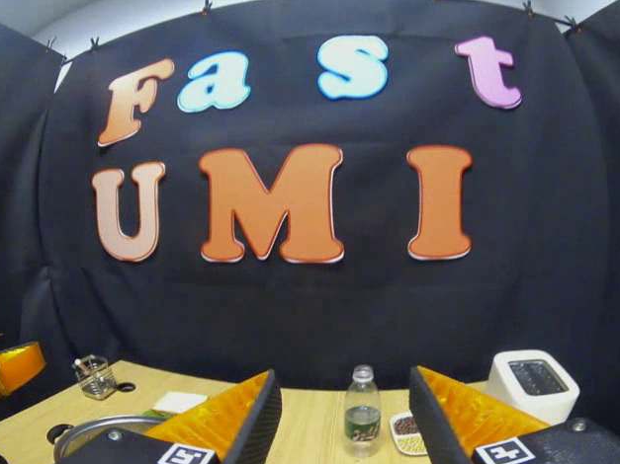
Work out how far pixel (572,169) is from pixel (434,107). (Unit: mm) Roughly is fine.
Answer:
386 mm
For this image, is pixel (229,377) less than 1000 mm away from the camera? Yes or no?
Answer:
yes
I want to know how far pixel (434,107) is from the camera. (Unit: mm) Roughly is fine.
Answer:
667 mm
